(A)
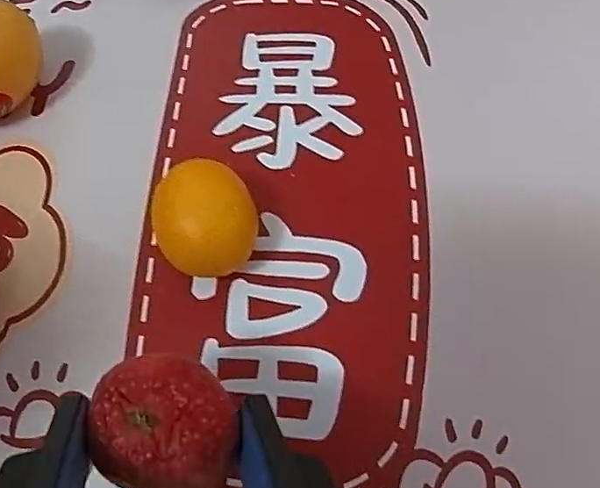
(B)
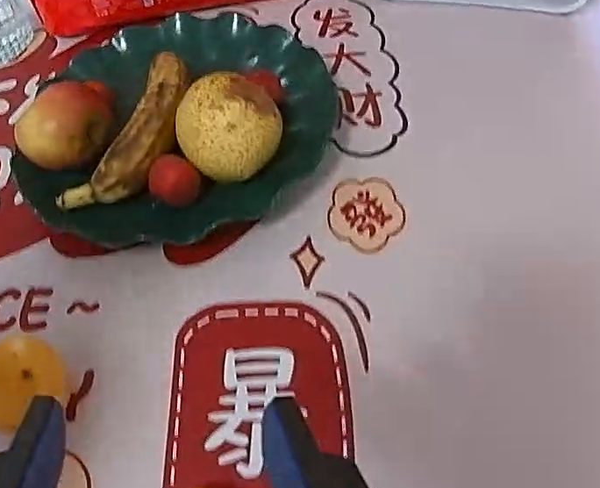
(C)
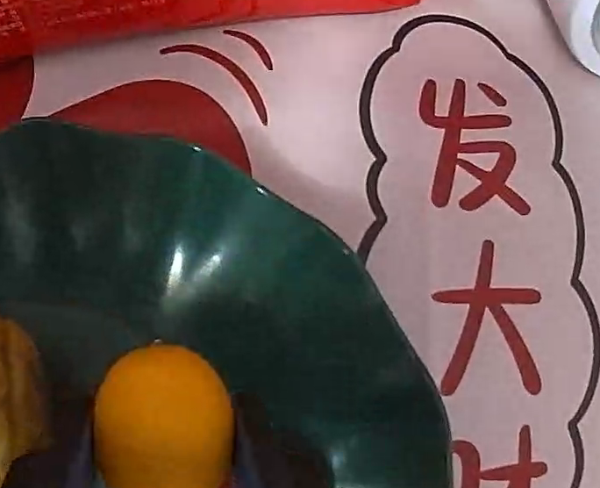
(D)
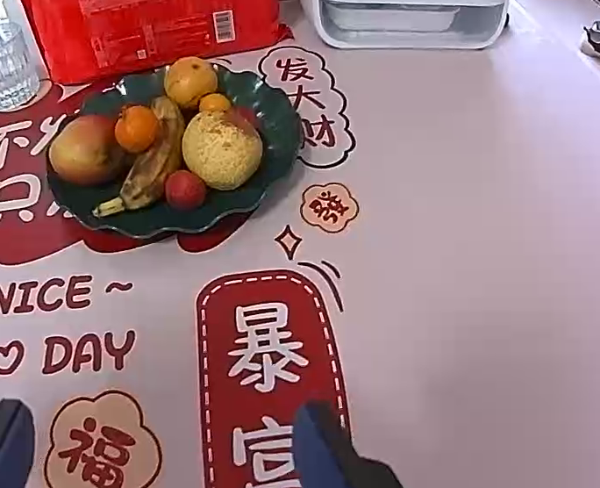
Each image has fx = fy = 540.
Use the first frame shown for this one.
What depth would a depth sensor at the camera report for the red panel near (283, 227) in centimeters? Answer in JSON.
{"answer_cm": 17.7}
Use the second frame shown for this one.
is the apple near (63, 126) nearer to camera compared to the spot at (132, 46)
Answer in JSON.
{"answer": true}
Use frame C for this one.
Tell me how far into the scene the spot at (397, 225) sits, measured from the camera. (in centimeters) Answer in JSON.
{"answer_cm": 16.6}
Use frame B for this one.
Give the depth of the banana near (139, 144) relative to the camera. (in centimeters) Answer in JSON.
{"answer_cm": 32.8}
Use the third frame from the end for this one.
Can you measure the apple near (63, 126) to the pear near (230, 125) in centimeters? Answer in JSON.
{"answer_cm": 11.2}
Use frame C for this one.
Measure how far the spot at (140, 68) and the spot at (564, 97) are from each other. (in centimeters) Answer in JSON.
{"answer_cm": 16.0}
